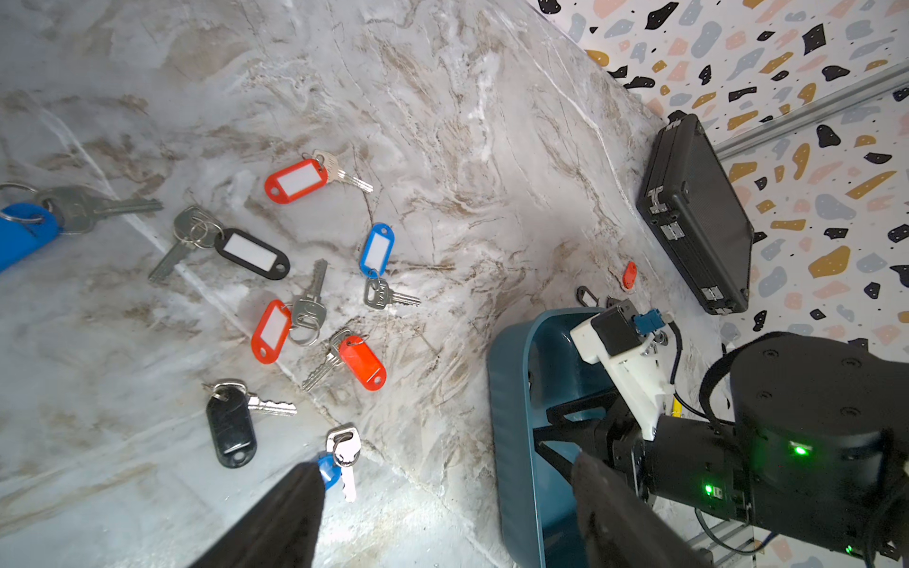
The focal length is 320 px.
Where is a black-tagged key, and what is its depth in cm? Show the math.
Position in the image: (228, 405)
Edges: (223, 386), (239, 466)
Apparent span = √((239 - 223)² + (466 - 386)²) = 82 px
Real span ≈ 5.0 cm
Distance = focal length × real span / apparent span = 320 × 5.0 / 82 = 19.5 cm
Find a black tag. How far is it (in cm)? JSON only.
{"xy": [238, 245], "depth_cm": 22.0}
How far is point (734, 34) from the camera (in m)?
0.521
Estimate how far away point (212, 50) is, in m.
0.230
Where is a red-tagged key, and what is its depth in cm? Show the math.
Position in the image: (355, 351)
Edges: (344, 339), (381, 387)
Apparent span = √((381 - 344)² + (387 - 339)²) = 61 px
Real span ≈ 4.8 cm
Distance = focal length × real span / apparent span = 320 × 4.8 / 61 = 25.2 cm
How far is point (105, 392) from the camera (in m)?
0.181
